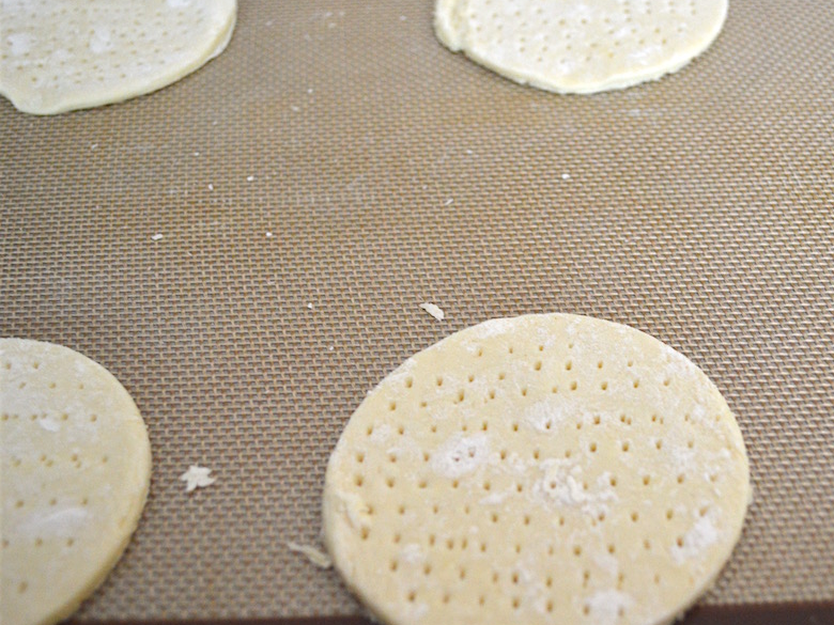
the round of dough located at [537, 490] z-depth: 13in.
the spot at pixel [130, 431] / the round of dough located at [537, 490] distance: 4in.
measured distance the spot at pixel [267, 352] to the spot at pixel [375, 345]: 1in.
